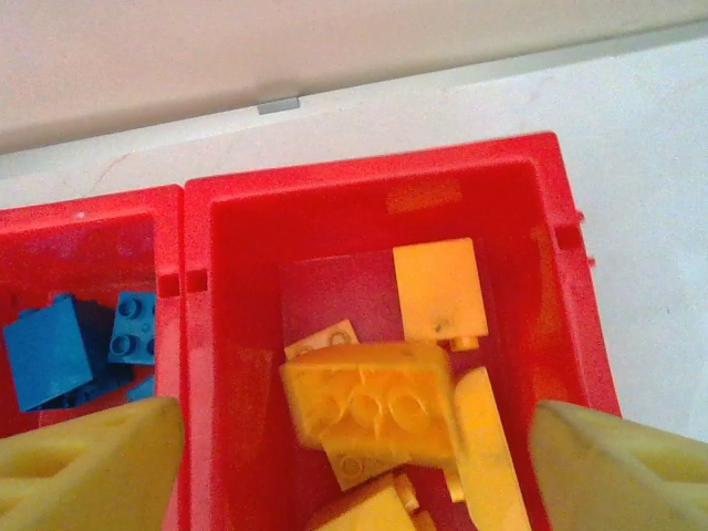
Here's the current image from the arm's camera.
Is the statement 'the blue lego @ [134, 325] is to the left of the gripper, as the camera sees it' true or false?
True.

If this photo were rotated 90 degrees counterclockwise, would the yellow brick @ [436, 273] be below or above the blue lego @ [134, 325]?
Above.

